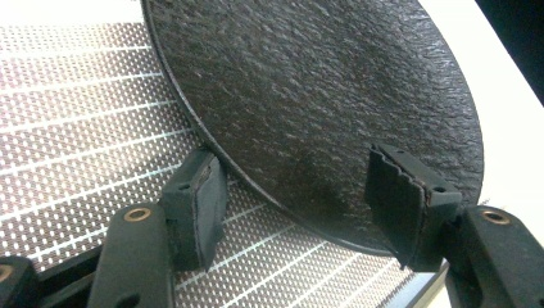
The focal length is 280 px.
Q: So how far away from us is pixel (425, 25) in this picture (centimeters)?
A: 20.2 cm
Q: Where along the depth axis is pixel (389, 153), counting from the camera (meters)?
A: 0.090 m
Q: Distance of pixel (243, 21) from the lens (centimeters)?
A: 12.7 cm
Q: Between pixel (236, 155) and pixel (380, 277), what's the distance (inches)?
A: 3.6 in
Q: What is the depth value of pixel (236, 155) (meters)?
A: 0.088 m
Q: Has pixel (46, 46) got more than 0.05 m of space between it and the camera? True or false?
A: True
